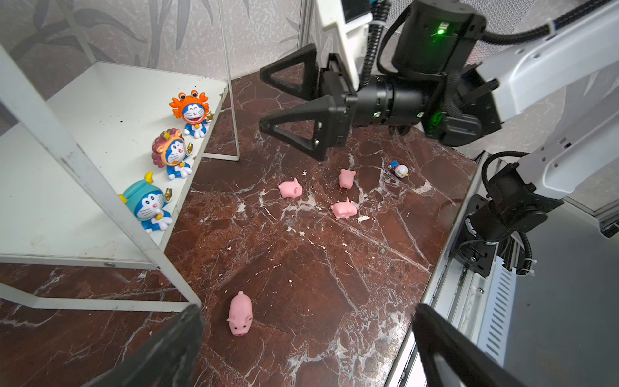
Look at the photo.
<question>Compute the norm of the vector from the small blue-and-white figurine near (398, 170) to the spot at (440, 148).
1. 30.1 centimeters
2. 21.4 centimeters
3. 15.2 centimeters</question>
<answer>2. 21.4 centimeters</answer>
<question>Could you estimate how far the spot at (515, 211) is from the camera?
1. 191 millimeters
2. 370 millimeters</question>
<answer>2. 370 millimeters</answer>
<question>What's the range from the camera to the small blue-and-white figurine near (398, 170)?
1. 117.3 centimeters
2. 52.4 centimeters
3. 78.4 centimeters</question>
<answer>2. 52.4 centimeters</answer>
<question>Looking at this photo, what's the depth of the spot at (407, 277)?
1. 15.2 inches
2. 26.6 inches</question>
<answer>1. 15.2 inches</answer>
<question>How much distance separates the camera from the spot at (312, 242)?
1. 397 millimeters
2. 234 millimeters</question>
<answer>1. 397 millimeters</answer>
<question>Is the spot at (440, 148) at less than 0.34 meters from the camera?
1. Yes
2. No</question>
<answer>2. No</answer>
